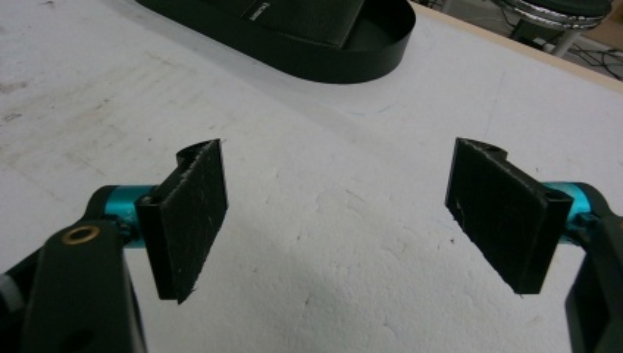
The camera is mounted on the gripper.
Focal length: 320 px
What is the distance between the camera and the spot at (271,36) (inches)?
9.3 in.
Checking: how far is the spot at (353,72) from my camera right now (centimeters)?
24.6 cm.
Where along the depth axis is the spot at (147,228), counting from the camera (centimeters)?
7.1 cm.
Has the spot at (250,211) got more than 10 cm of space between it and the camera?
Yes.
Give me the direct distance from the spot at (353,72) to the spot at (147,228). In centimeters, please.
20.9 cm.
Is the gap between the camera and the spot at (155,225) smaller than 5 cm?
No.
